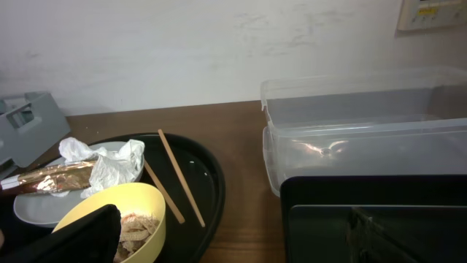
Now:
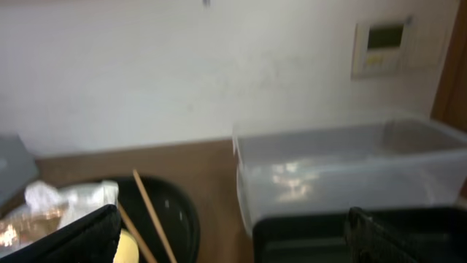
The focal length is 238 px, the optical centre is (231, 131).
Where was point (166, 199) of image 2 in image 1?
[191, 159]
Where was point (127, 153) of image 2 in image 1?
[152, 113]
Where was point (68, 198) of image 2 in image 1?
[97, 153]
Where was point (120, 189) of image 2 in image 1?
[146, 147]
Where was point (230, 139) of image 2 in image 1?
[255, 102]
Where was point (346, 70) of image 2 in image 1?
[391, 25]
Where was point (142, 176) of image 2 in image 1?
[167, 135]
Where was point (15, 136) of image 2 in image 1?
[48, 95]
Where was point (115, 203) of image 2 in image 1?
[142, 159]
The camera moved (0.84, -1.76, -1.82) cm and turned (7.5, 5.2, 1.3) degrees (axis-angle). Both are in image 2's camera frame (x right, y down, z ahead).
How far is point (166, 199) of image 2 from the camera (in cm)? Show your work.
Match in image 1: (191, 159)
Lens distortion: small
With the camera's turn undone = (191, 159) rotated by (-7.5, -5.2, -1.3) degrees = (168, 193)
Parallax in y = 193 - 199 = -6 px, too small to triangulate
Depth by eye ≈ 41.4 cm
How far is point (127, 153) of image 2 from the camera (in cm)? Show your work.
Match in image 1: (152, 113)
Lens distortion: small
With the camera's turn undone = (152, 113) rotated by (-7.5, -5.2, -1.3) degrees = (127, 146)
Parallax in y = 146 - 153 = -7 px, too small to triangulate
Depth by eye ≈ 61.5 cm
